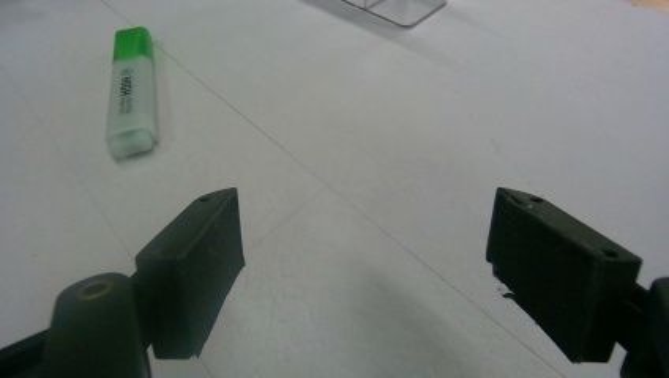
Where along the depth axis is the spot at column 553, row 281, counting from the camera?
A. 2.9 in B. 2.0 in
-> A.
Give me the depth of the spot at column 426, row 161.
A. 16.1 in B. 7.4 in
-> B.
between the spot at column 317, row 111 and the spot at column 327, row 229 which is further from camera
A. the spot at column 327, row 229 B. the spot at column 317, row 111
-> B.
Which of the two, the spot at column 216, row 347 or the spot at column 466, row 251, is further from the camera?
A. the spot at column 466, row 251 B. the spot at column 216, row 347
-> A.
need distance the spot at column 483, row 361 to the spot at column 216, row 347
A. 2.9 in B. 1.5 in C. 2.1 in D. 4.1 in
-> D.
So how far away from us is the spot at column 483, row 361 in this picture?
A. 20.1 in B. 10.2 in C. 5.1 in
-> C.
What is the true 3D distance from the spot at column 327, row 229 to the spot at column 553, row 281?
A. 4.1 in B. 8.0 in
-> A.
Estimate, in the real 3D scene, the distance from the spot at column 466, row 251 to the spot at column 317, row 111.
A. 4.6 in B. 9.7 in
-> A.
